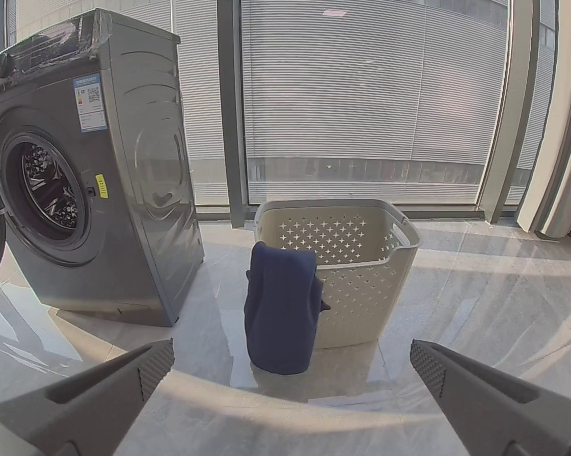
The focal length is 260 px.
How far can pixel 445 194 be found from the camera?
1399mm

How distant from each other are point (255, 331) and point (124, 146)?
0.500 metres

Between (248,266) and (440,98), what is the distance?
126.9 centimetres

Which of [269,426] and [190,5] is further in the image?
[190,5]

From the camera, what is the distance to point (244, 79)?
3.468 feet

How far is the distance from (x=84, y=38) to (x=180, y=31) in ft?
2.628

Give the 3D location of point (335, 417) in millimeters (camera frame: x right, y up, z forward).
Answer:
(117, -452, 520)

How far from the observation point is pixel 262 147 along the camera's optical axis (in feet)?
4.049

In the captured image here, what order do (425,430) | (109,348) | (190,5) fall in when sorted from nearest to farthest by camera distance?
(425,430), (109,348), (190,5)

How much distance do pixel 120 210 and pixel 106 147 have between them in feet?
0.470

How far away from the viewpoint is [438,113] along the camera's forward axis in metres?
1.146

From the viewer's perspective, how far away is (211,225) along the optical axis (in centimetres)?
128.9

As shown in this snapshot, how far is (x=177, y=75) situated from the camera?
674 mm

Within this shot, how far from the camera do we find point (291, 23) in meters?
0.929

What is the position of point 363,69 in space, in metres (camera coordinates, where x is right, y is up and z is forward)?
(0.369, 0.744, 1.039)

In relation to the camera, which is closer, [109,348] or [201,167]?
[109,348]

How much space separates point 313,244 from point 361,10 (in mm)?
1071

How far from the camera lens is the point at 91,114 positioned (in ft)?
1.300

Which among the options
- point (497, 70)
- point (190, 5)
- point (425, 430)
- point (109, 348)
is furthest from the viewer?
point (497, 70)

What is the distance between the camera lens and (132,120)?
1.584 feet

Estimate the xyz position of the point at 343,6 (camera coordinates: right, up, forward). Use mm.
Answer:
(263, 990, 884)

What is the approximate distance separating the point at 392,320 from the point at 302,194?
0.814 m
